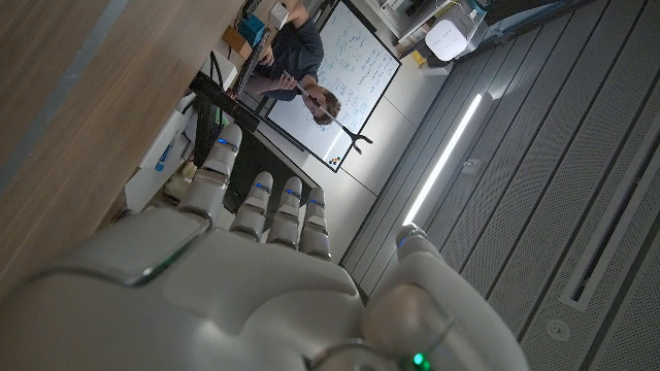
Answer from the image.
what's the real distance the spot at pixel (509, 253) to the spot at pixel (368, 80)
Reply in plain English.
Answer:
Straight-line distance, the spot at pixel (509, 253) to the spot at pixel (368, 80): 1.66 m.
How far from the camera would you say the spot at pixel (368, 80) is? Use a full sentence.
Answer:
In this image, the depth of the spot at pixel (368, 80) is roughly 2.13 m.
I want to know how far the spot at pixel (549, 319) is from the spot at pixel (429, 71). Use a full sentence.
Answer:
The spot at pixel (549, 319) and the spot at pixel (429, 71) sit about 2.23 m from each other.
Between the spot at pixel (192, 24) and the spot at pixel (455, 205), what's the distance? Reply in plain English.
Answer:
Straight-line distance, the spot at pixel (192, 24) to the spot at pixel (455, 205): 1.84 m.
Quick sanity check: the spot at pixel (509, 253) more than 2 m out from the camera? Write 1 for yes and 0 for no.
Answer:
0
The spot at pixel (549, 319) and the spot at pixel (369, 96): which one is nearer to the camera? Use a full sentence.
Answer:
Of the two, the spot at pixel (549, 319) and the spot at pixel (369, 96), the one nearest the camera is the spot at pixel (549, 319).
